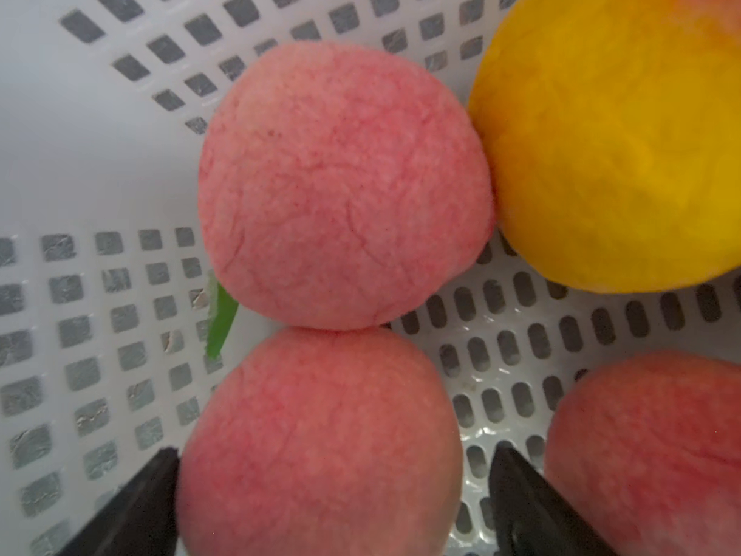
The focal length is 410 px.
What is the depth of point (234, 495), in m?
0.08
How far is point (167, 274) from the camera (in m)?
0.13
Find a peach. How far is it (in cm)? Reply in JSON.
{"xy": [324, 471], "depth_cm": 7.7}
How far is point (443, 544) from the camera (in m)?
0.09
